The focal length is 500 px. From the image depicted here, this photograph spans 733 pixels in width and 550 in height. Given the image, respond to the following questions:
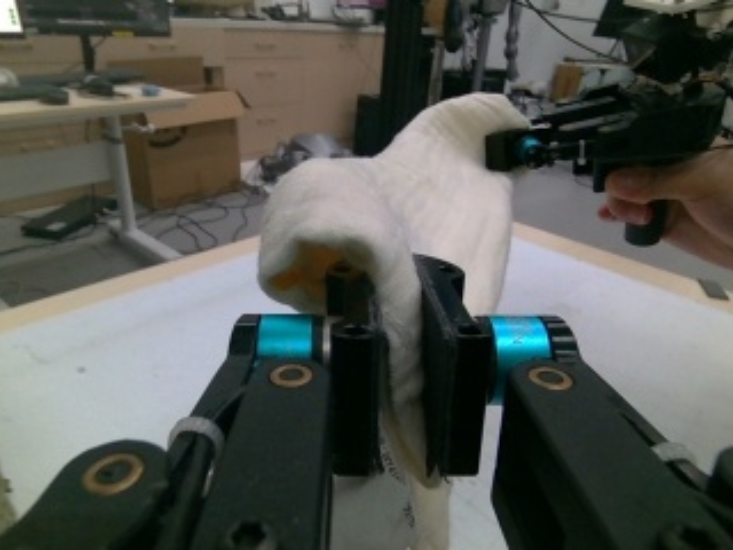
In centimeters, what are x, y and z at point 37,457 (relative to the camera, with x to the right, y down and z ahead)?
(-20.4, 11.3, 29.6)

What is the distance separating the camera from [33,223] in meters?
2.100

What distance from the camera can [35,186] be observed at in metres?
1.699

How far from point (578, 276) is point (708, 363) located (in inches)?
6.45

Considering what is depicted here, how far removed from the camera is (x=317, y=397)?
67 millimetres

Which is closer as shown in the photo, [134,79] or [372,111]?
[134,79]

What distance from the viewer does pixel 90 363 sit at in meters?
0.379

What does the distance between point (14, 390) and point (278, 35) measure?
9.716 ft

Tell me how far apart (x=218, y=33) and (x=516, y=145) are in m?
2.761

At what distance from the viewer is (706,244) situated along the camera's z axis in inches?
13.87

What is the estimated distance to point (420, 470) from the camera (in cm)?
9.7

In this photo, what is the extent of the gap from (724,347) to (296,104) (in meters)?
3.021

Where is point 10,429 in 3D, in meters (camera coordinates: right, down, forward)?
(-0.235, 0.102, 0.313)

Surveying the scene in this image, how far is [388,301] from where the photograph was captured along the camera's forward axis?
10.1 cm

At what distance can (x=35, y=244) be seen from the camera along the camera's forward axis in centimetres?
202.5

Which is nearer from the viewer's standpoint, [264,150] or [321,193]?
[321,193]

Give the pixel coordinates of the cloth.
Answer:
(395, 216)

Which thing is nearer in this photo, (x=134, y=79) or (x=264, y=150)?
(x=134, y=79)
